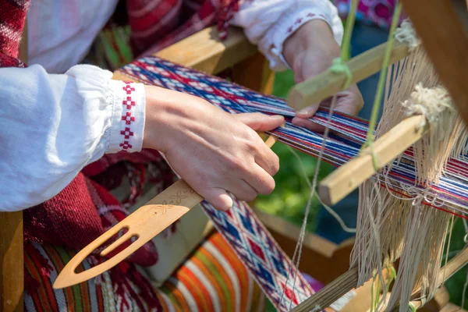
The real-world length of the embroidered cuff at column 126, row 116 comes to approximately 7.1 cm.
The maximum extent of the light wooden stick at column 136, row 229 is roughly 26.2 cm.
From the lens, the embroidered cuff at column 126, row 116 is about 83.6 cm away.
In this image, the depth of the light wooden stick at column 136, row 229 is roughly 81.9 cm.
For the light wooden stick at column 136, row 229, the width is 3.1 cm.
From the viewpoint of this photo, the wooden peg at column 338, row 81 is 69.1 cm away.
